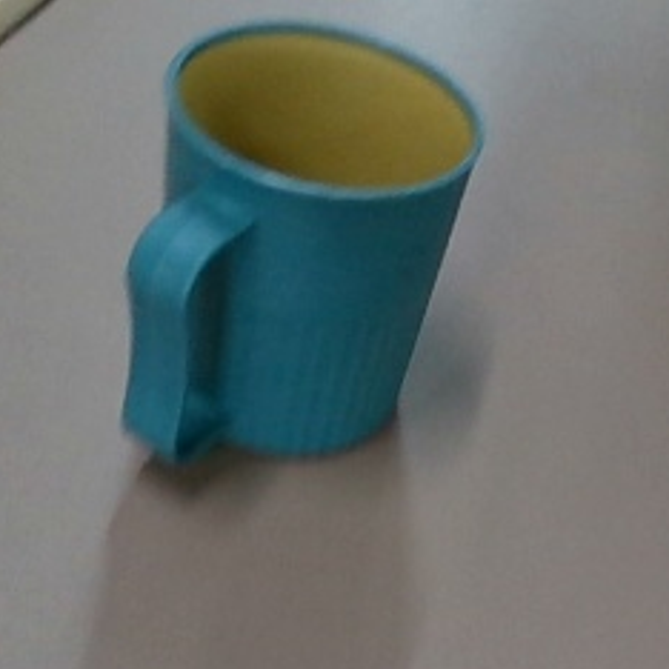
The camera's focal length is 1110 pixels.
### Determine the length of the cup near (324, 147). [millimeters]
around 117 mm

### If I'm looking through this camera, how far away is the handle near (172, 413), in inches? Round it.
Close to 11 in.

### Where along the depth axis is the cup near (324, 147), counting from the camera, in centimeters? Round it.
About 32 cm from the camera.

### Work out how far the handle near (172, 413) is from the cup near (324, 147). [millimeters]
That's roughly 94 mm.

